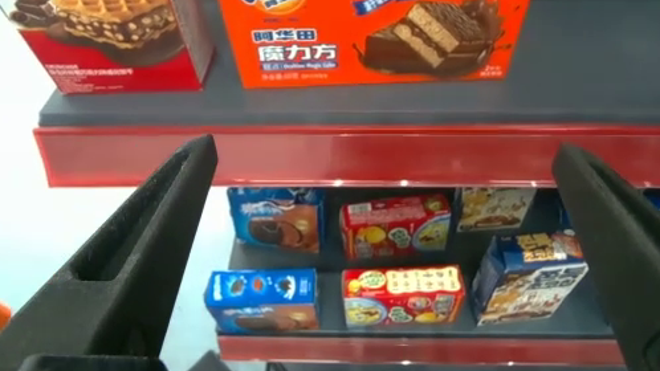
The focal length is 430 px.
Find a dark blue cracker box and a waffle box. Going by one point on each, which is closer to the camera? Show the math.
Dark blue cracker box: at (260, 300), depth ≈ 51.1 cm
Waffle box: at (363, 8), depth ≈ 23.3 cm
Depths: 23.3 < 51.1
Answer: waffle box
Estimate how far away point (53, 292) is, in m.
0.075
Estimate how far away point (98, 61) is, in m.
0.255
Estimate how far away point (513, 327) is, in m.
0.553
